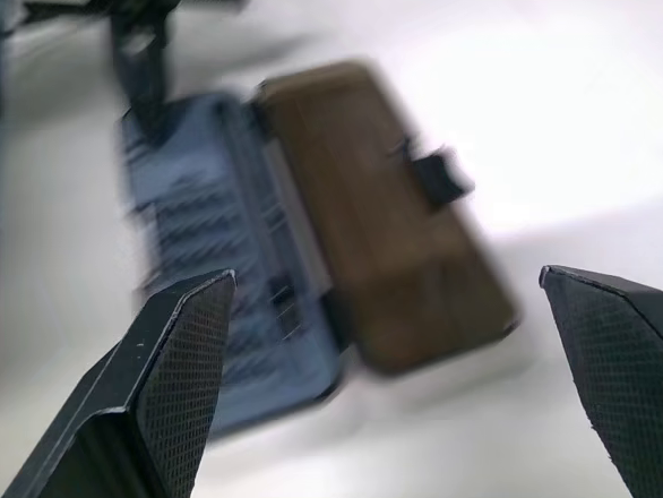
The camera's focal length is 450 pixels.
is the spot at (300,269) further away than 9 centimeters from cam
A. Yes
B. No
A

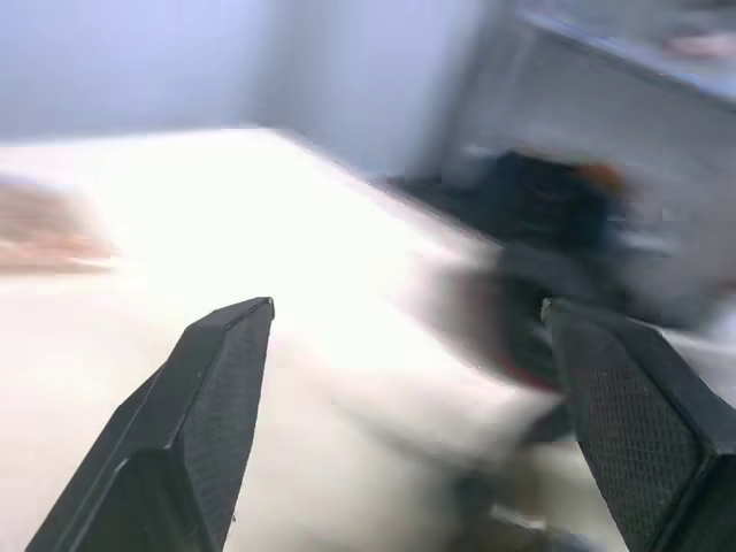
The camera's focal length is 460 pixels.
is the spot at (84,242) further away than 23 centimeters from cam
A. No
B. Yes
B

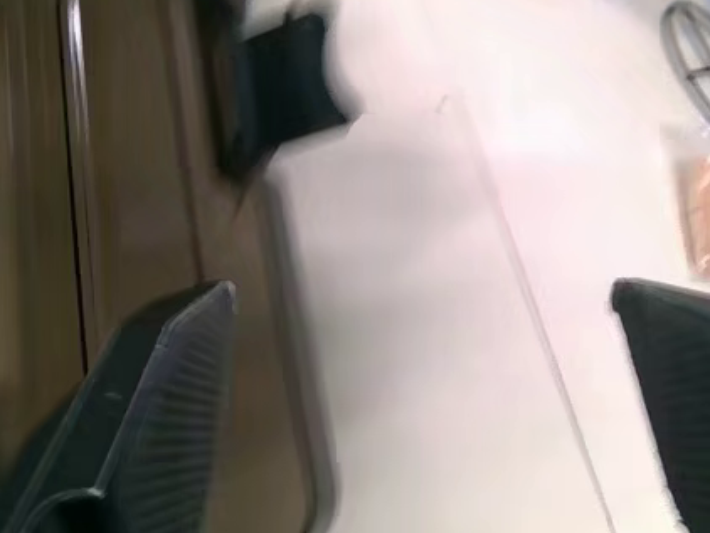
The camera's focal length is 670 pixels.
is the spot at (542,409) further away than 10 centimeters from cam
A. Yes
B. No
A

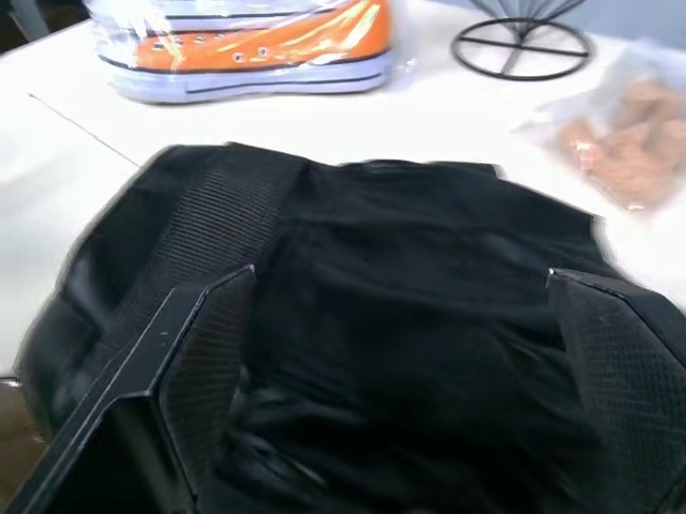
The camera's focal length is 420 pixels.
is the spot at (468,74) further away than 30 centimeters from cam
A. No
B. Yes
B

